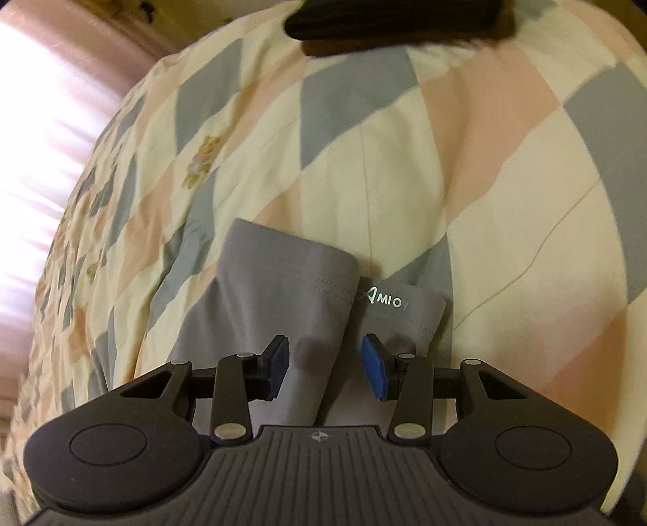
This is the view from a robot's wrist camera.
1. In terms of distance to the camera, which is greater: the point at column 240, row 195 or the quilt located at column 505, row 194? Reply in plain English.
Checking the point at column 240, row 195 against the quilt located at column 505, row 194, the farther from the camera turns out to be the point at column 240, row 195.
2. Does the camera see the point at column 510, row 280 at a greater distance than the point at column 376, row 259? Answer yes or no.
no
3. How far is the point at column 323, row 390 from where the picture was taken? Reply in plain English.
Measured from the camera, the point at column 323, row 390 is 15.3cm away.
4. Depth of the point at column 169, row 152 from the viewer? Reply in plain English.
The estimated depth of the point at column 169, row 152 from the camera is 39.6cm.
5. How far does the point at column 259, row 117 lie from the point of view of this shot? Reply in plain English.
The distance from the camera to the point at column 259, row 117 comes out to 31.7cm.
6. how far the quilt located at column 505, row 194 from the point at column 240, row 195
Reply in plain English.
Measured in 3D, the distance from the quilt located at column 505, row 194 to the point at column 240, row 195 is 23.6cm.
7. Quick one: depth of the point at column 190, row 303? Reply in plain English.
The point at column 190, row 303 has a depth from the camera of 26.7cm.
